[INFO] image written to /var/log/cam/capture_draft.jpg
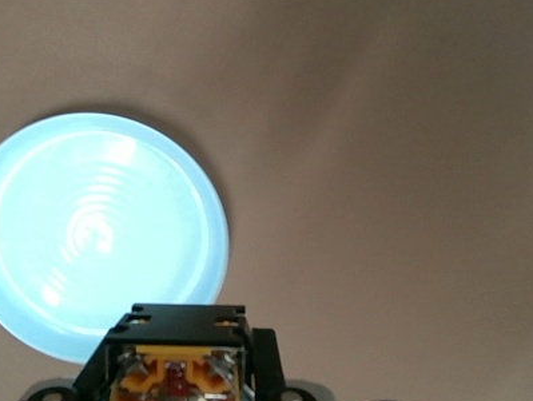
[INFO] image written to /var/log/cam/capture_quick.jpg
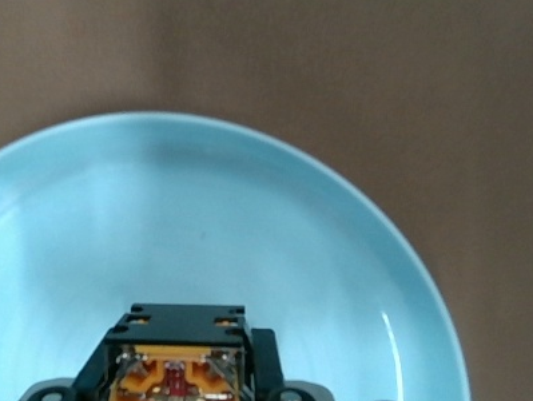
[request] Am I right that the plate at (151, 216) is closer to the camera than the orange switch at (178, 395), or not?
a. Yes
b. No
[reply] b. No
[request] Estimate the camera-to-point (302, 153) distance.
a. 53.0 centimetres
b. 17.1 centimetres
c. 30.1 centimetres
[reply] b. 17.1 centimetres
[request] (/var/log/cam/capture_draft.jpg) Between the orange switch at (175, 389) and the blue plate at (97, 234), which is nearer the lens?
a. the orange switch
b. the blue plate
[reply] a. the orange switch
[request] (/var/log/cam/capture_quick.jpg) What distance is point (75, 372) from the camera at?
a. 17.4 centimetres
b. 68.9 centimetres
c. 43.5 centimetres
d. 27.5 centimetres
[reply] a. 17.4 centimetres
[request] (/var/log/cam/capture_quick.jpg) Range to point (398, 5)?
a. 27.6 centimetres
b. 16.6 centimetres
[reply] b. 16.6 centimetres
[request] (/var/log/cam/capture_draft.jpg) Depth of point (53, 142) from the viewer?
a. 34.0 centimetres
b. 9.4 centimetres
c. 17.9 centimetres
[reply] a. 34.0 centimetres
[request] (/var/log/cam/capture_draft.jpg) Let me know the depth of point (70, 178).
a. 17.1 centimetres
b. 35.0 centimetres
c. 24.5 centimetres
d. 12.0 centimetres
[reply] b. 35.0 centimetres
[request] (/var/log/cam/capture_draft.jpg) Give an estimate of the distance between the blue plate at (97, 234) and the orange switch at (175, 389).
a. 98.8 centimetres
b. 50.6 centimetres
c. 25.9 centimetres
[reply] c. 25.9 centimetres
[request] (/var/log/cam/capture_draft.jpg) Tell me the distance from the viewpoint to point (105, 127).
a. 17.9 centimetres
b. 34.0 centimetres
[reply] b. 34.0 centimetres
